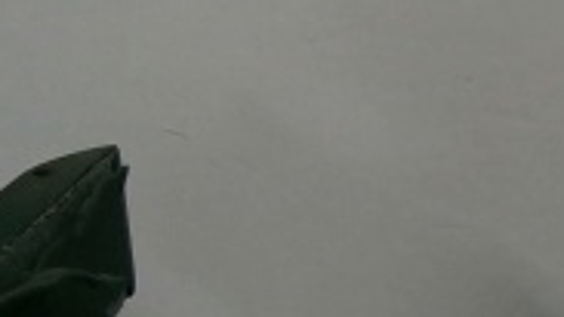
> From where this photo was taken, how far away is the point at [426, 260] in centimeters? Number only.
14.2
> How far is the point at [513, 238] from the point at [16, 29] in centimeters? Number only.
13.9
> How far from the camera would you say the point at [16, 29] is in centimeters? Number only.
18.9
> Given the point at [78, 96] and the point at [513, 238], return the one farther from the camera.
point at [78, 96]
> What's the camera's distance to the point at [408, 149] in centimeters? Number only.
15.3
